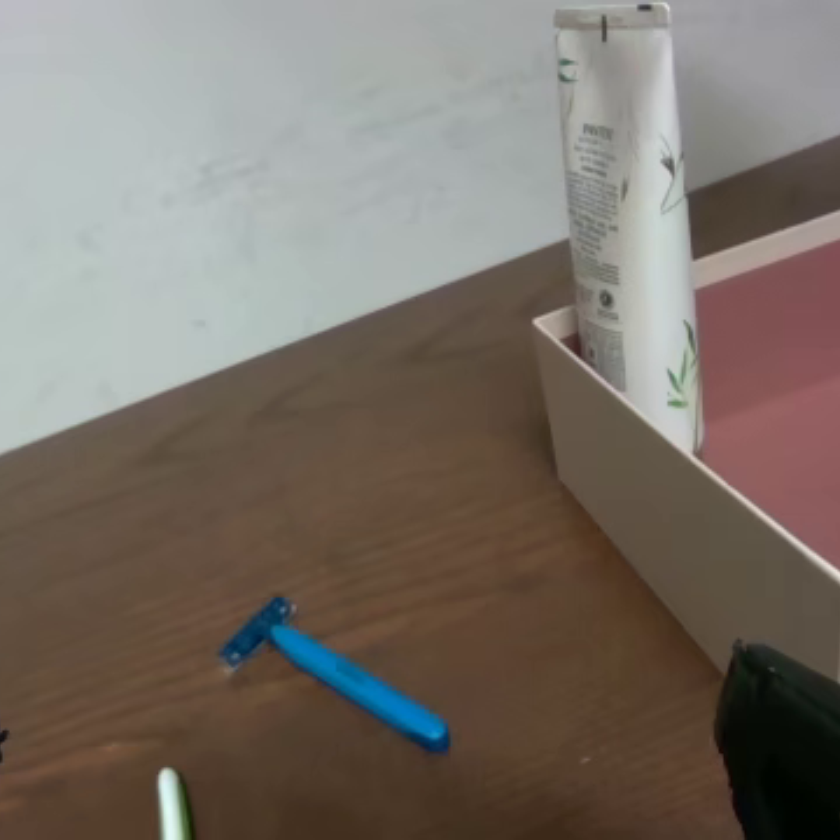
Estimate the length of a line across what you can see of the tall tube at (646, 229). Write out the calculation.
True size: about 4.8 cm
Opposite edges: (571, 234), (690, 227)
Size in the image = sqrt((690 - 571)^2 + (234 - 227)^2) = 119 px
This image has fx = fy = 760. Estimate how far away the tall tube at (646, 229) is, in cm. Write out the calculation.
Distance = focal length * true size / size in the image = 760 * 4.8 / 119 = 30.7 cm
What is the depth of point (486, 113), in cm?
58.8
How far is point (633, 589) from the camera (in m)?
0.316
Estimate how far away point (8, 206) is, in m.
0.531
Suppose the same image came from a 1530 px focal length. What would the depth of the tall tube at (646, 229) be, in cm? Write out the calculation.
Distance = focal length * true size / size in the image = 1530 * 4.8 / 119 = 61.7 cm
